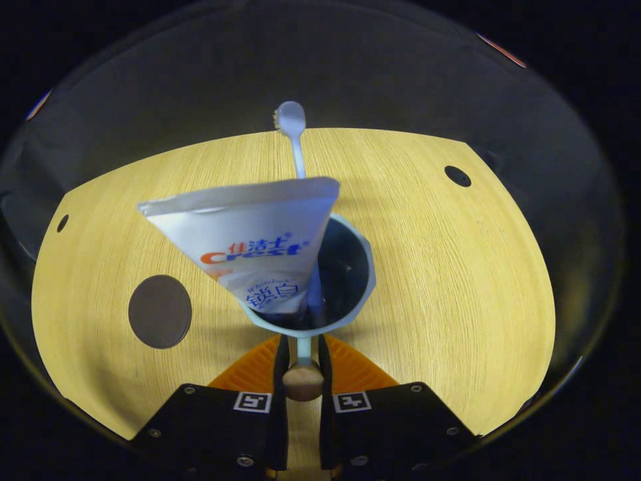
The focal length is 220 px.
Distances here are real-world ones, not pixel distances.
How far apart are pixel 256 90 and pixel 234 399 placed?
0.348 m

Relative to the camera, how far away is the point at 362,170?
27.4cm

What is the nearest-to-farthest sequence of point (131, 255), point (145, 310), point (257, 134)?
point (145, 310), point (131, 255), point (257, 134)

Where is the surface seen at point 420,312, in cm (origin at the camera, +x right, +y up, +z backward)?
(9.9, -7.7, -18.0)

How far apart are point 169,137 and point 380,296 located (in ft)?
1.332

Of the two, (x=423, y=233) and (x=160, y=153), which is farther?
(x=160, y=153)

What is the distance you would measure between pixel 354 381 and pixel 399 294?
12.5cm

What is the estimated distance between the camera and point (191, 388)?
0.058 m

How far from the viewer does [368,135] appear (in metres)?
0.324

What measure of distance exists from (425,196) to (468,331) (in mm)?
198

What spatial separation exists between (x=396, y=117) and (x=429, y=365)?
392 millimetres

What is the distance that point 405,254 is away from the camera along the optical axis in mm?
213

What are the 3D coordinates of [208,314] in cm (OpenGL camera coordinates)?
(-10.1, -7.7, -16.6)

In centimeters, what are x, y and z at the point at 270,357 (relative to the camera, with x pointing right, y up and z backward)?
(-2.8, -7.7, -10.6)

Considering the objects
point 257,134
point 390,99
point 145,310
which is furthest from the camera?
point 257,134

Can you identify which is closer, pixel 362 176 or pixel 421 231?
pixel 421 231

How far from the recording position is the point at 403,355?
158 mm

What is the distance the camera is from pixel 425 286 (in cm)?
19.4

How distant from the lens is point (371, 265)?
0.371 ft

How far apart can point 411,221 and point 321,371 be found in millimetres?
204

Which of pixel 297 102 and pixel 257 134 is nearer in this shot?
pixel 297 102

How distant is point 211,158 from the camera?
27.7cm

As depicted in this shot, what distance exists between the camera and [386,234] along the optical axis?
0.734ft
